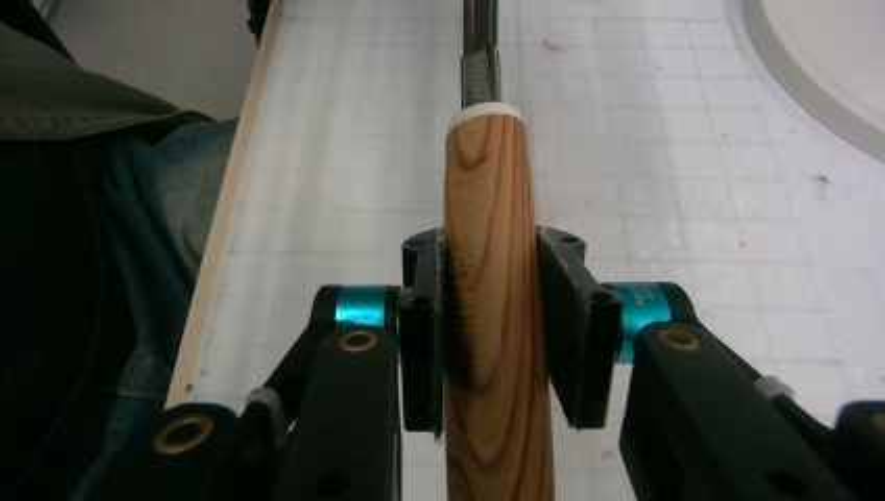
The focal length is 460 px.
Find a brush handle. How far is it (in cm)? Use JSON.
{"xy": [499, 443], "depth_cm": 7.2}
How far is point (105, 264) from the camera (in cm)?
25.9
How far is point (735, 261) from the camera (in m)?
0.18
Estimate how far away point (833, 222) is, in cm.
18.7
